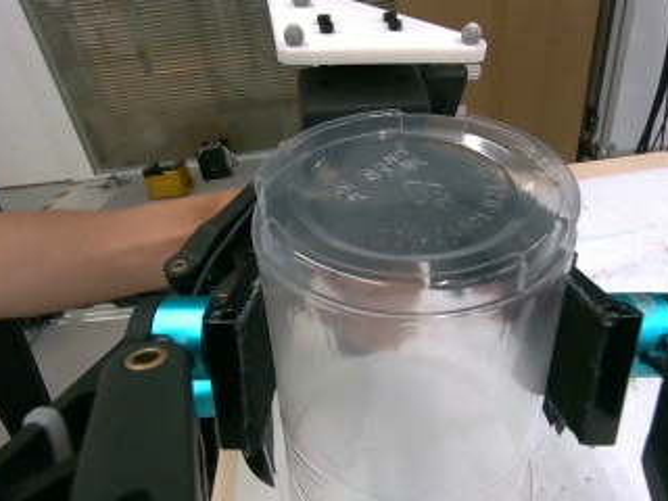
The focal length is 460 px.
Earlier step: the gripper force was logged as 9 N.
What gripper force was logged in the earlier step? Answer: The logged gripper force was 9 N.
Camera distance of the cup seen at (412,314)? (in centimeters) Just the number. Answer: 6.6
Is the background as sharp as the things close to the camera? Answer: No, the background looks softer and blurrier than the nearby objects.
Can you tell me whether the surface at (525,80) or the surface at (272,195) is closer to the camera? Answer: surface at (272,195)
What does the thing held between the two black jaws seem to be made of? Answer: Clear plastic
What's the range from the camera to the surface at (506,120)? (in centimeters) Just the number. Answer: 183.0
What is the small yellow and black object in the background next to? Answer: It is next to a small black object on its right.
